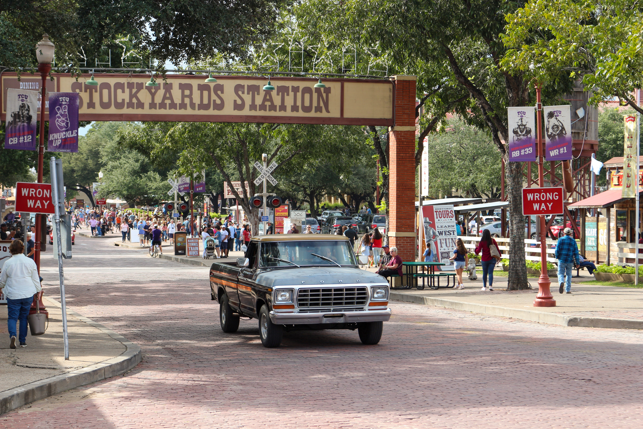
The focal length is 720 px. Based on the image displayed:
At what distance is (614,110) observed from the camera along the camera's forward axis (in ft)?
229

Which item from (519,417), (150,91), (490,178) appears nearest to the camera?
(519,417)

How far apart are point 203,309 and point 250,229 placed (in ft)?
79.1

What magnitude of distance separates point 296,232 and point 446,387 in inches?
1077

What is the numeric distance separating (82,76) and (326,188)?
171 ft

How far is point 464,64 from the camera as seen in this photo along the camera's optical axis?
2347 centimetres

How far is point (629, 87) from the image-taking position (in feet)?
54.8

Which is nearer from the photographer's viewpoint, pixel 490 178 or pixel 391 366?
pixel 391 366

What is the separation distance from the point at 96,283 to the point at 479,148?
42339mm

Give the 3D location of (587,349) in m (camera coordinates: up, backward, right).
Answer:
(-2.05, -10.88, 4.01)

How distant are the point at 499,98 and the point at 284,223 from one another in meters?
17.4

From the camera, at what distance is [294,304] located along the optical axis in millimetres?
10727

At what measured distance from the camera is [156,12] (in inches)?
466

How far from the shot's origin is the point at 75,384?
8.60 meters

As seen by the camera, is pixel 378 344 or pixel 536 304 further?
pixel 536 304

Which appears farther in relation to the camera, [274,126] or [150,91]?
[274,126]

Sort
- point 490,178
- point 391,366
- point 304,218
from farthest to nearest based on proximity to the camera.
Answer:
point 490,178 > point 304,218 > point 391,366

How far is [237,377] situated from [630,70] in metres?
10.6

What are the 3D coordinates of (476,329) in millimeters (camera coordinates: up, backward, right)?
(-2160, -13539, 2914)

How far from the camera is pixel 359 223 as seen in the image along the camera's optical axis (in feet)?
195

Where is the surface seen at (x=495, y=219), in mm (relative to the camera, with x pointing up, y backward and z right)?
(-409, -58625, 14192)

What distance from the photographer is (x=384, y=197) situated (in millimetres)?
30062

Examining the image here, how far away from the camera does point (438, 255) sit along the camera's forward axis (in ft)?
79.1
